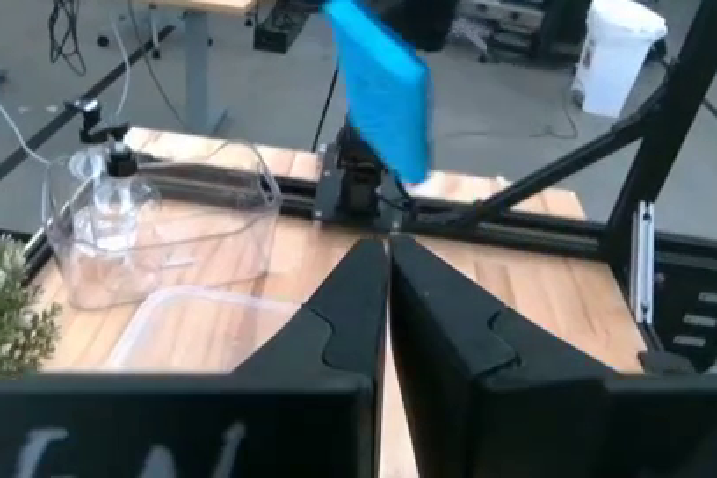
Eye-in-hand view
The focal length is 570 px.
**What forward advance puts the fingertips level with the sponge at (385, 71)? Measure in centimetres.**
16.0 cm

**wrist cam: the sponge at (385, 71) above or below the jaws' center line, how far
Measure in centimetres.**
up: 0.8 cm

